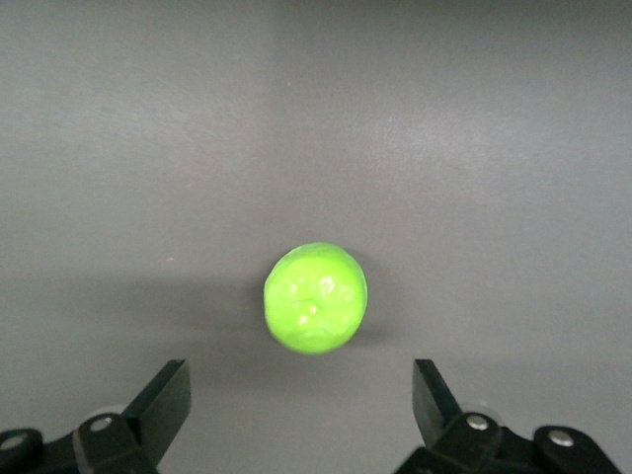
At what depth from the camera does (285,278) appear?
24.9 cm

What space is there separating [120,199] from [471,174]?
287 mm

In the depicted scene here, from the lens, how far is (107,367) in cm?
32.8

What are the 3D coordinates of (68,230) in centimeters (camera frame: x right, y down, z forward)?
(-21.0, -0.7, 31.9)

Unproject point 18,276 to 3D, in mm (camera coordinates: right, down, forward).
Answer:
(-257, 32, 323)

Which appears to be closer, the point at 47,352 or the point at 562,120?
the point at 562,120

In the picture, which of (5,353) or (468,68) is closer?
(468,68)

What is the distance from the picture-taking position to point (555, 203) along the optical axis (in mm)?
306

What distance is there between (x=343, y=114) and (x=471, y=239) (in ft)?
0.476

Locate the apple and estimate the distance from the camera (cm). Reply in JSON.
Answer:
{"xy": [316, 297], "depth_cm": 24.4}

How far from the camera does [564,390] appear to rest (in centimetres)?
31.8

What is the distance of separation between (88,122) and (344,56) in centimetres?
21.5

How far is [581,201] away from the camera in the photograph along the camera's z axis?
1.000 ft

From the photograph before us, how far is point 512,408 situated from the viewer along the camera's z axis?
0.321 meters

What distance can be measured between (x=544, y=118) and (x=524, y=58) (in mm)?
50

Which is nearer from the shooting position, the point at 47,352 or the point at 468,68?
the point at 468,68

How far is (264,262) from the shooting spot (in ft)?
1.037

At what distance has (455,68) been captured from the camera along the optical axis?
299mm
